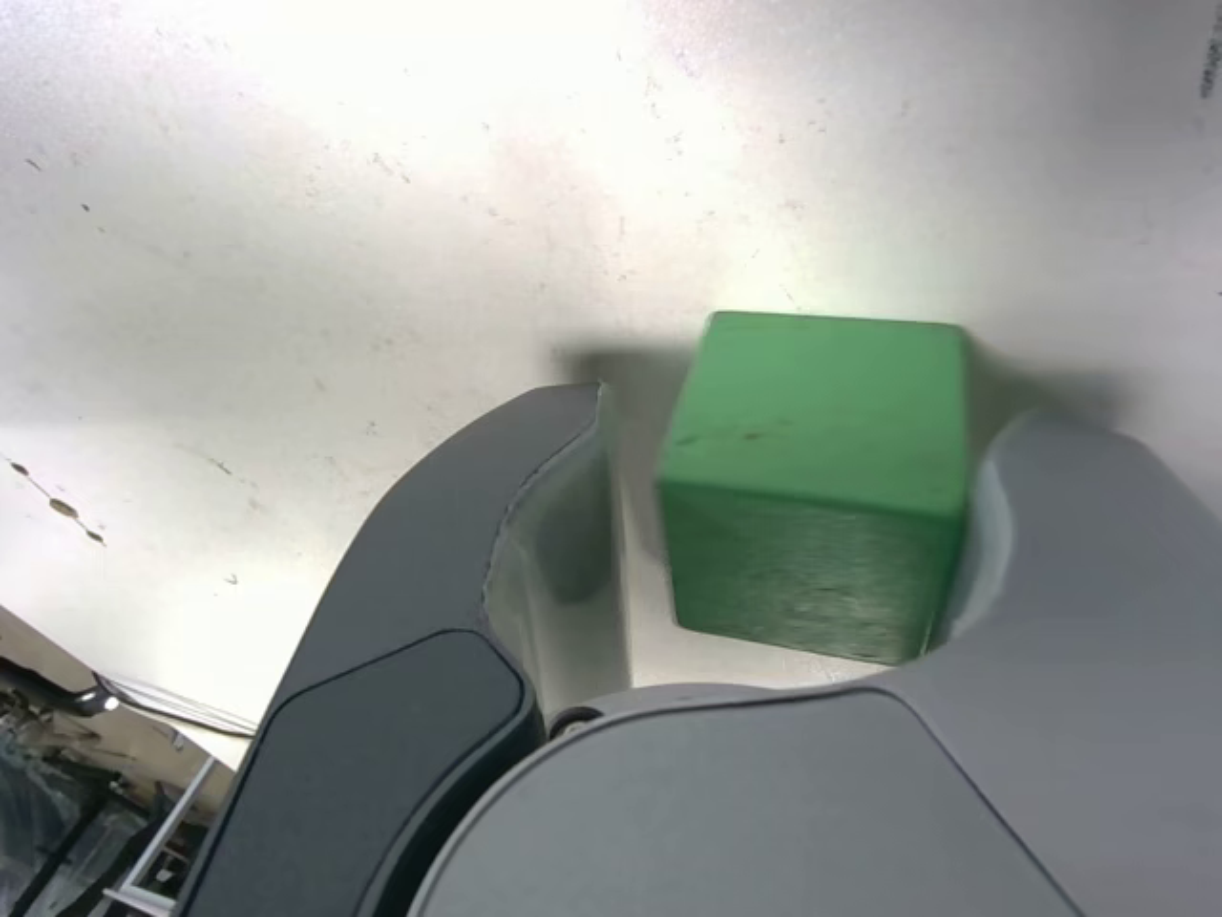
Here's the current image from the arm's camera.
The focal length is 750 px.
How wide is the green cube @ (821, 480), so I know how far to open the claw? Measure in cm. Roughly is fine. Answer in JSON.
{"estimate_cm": 4}
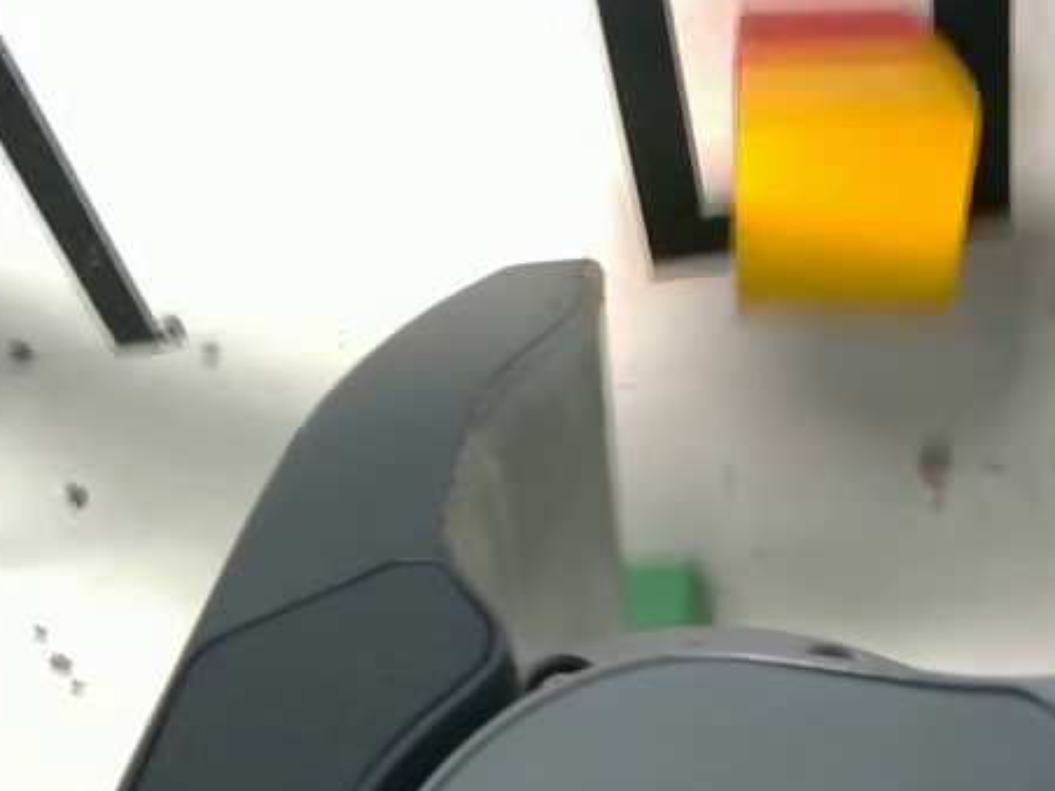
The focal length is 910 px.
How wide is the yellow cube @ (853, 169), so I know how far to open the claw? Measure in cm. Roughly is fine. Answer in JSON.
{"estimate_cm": 4}
